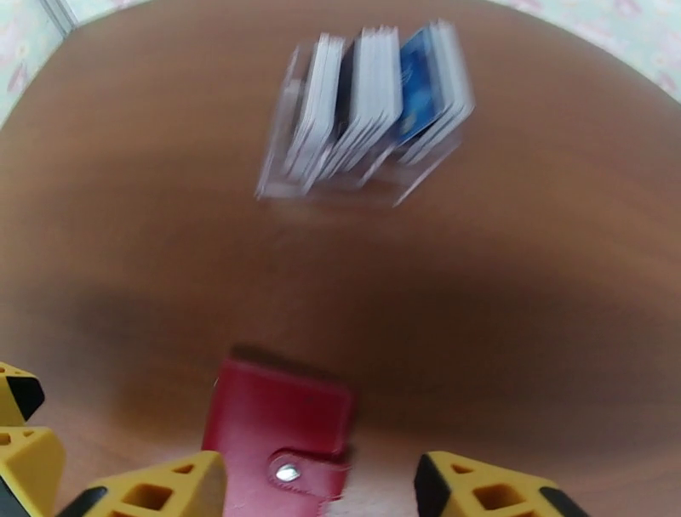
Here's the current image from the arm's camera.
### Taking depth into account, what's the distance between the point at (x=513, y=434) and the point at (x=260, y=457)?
14.9 cm

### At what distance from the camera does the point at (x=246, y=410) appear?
18.2 cm

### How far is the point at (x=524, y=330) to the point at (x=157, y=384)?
23.2 cm

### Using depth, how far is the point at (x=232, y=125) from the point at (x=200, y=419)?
20.8 cm

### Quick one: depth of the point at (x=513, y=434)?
18.3 cm

